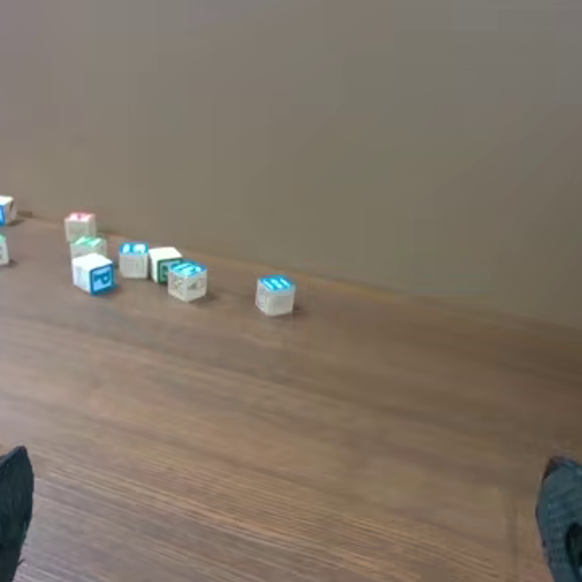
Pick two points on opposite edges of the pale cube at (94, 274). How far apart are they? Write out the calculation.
Real size ≈ 4.1 cm
Opposite edges: (73, 274), (113, 274)
Size in the image = 113 - 73 = 40 px
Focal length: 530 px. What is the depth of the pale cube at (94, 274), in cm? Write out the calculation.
Depth = focal length × real size / size in the image = 530 × 4.1 / 40 = 54.3 cm
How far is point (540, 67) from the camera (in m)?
0.492
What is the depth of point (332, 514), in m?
0.321
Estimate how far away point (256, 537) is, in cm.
30.1
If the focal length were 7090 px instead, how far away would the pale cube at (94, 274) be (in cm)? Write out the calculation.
Depth = focal length × real size / size in the image = 7090 × 4.1 / 40 = 726.7 cm
